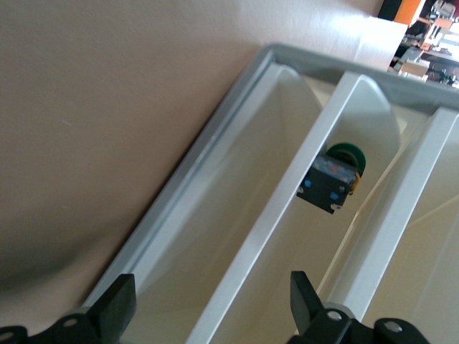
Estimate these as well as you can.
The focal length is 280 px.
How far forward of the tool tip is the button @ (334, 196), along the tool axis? Around 0.046 meters.
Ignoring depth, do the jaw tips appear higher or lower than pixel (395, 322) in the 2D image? Higher.
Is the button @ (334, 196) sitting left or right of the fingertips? Right.
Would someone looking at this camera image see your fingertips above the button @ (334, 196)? No.
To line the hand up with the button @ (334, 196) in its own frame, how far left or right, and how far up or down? Right: 0.087 meters / up: 0.043 meters.
